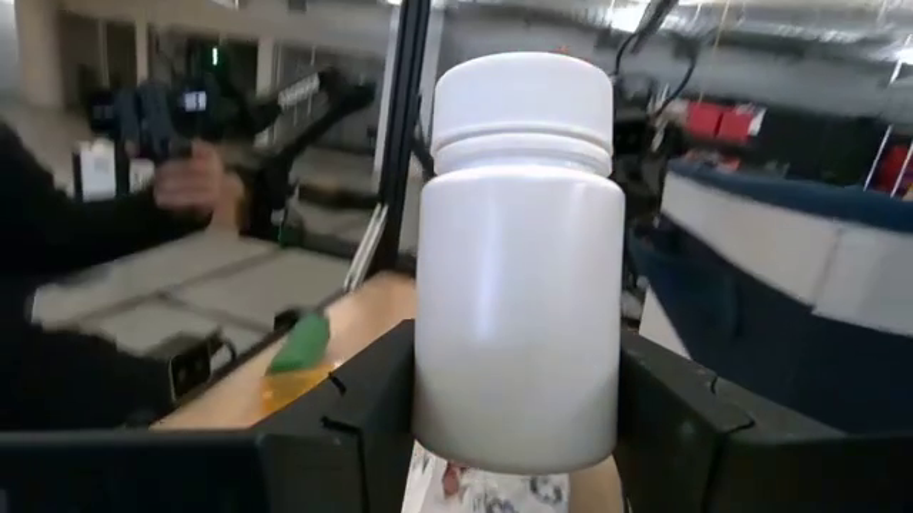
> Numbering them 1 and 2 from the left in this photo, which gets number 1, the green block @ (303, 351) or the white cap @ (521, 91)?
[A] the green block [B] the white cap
[A] the green block
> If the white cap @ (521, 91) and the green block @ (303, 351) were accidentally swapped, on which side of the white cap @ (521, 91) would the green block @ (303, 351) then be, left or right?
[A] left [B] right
[B] right
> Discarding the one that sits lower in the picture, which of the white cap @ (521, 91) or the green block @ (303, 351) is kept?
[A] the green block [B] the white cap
[B] the white cap
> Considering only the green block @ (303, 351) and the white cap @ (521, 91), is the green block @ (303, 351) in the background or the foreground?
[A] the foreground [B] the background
[B] the background
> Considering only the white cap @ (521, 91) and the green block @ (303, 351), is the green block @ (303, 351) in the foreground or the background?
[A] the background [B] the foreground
[A] the background
